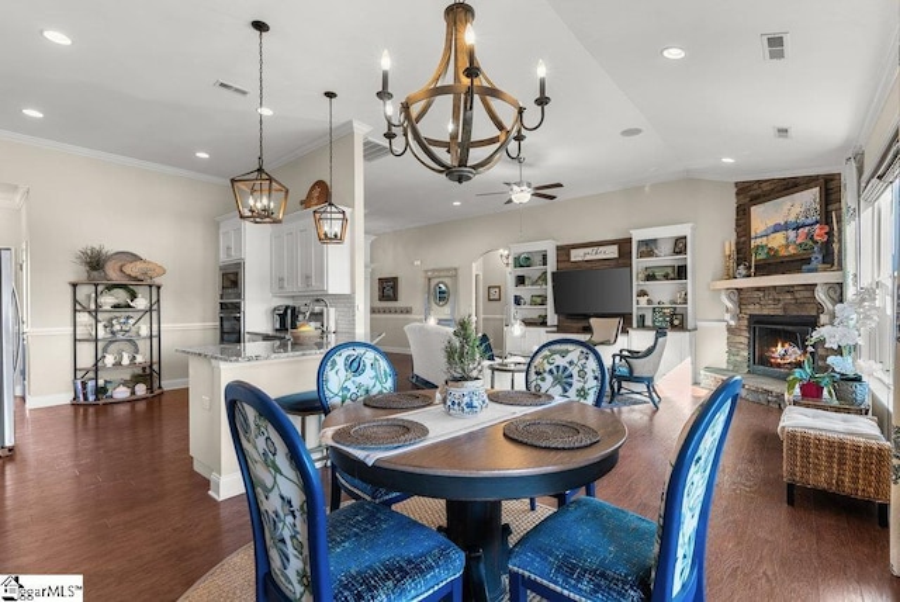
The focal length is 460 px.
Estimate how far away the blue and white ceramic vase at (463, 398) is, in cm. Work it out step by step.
Edges: (443, 398), (488, 398)
True size ≈ 18.1 cm
Apparent size = 488 − 443 = 45 px
Depth = focal length × true size / apparent size = 460 × 18.1 / 45 = 185.0 cm
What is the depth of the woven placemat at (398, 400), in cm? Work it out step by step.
Edges: (362, 401), (433, 401)
True size ≈ 33.2 cm
Apparent size = 433 − 362 = 71 px
Depth = focal length × true size / apparent size = 460 × 33.2 / 71 = 215.1 cm
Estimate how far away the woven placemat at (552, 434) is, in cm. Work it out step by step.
Edges: (503, 433), (600, 436)
True size ≈ 33.6 cm
Apparent size = √((600 − 503)² + (436 − 433)²) = 97 px
Depth = focal length × true size / apparent size = 460 × 33.6 / 97 = 159.3 cm
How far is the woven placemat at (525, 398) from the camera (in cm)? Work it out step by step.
Edges: (488, 396), (553, 400)
True size ≈ 31.0 cm
Apparent size = √((553 − 488)² + (400 − 396)²) = 65 px
Depth = focal length × true size / apparent size = 460 × 31.0 / 65 = 219.4 cm
